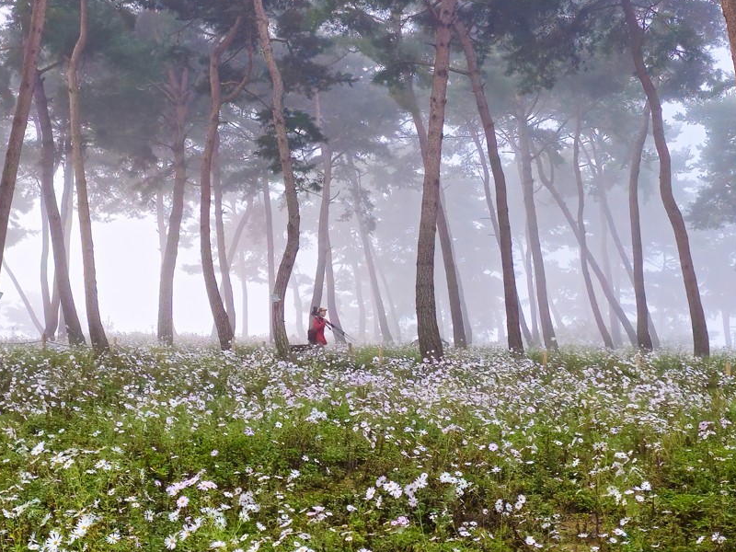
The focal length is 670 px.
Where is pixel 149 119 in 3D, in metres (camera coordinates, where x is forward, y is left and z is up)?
(22.12, 7.47, 5.36)

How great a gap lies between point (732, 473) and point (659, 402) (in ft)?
8.66

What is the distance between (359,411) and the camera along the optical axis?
755 centimetres

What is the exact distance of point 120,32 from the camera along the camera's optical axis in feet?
58.2

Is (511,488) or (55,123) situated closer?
(511,488)

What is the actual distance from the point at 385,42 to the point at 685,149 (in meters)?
41.6

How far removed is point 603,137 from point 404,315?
99.5 feet

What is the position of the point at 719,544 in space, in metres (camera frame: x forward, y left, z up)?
(4.87, -2.37, -1.81)

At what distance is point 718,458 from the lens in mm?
6338

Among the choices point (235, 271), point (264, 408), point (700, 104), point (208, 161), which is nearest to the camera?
point (264, 408)

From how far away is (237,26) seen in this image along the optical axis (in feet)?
58.4

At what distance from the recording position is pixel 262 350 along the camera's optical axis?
50.5 feet

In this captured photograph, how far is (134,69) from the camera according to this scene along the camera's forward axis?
61.1ft

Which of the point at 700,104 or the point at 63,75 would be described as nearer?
the point at 63,75

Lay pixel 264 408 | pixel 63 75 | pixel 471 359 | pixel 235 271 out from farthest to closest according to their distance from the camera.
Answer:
1. pixel 235 271
2. pixel 63 75
3. pixel 471 359
4. pixel 264 408

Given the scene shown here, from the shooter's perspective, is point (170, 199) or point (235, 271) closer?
point (170, 199)

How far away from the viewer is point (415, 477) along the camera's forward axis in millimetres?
5989

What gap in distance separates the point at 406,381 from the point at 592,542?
17.2ft

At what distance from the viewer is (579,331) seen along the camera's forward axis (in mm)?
49725

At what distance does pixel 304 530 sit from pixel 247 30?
15796 millimetres

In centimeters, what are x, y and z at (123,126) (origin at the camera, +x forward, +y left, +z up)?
(2186, 828, 506)

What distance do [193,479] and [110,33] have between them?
51.7 feet

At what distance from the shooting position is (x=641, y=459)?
6440 millimetres
